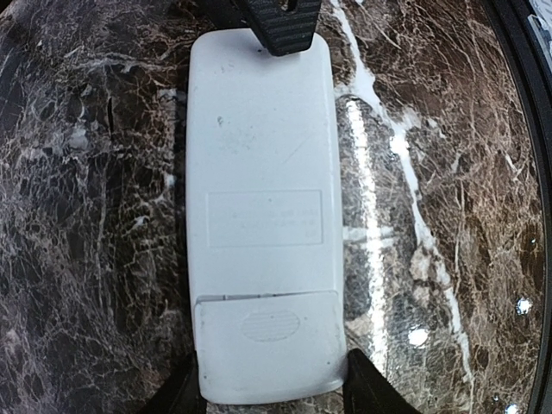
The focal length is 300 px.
Side offset from my fingertips to the battery cover @ [269, 346] in centimetres?
0.2 centimetres left

